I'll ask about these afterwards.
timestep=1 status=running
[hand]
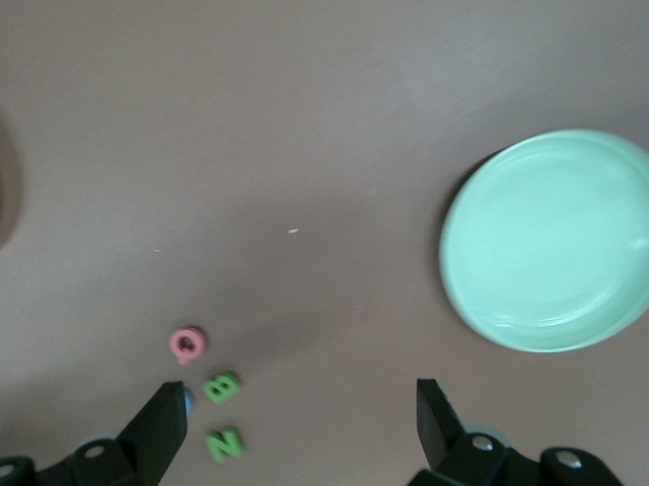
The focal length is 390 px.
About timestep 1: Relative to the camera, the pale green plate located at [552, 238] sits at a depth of 36cm.
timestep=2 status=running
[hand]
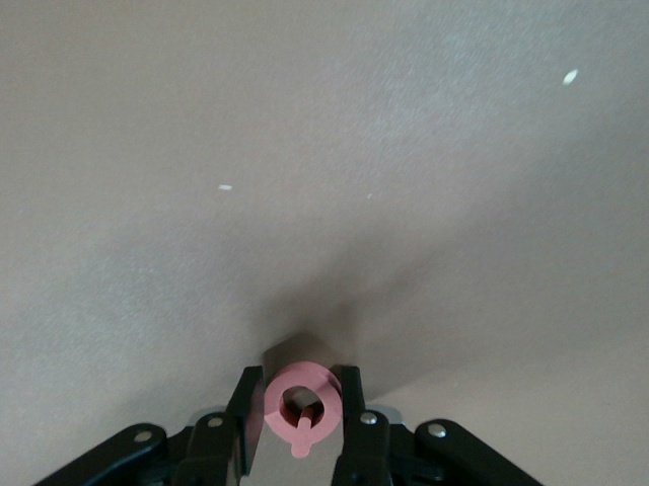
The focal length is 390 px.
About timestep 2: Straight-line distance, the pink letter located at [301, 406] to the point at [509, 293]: 10cm.
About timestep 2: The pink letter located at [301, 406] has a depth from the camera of 16cm.
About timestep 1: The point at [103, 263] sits 38cm from the camera.
